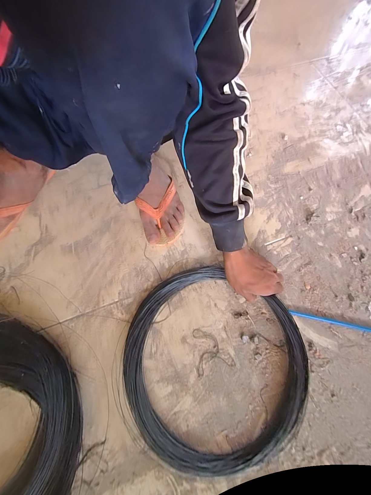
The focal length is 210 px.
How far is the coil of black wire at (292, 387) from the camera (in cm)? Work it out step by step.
Opposite edges: (216, 265), (216, 476)
Real size ≈ 35.3 cm
Size in pixels = 476 − 265 = 211 px
Depth = focal length × real size / size in pixels = 210 × 35.3 / 211 = 35.1 cm
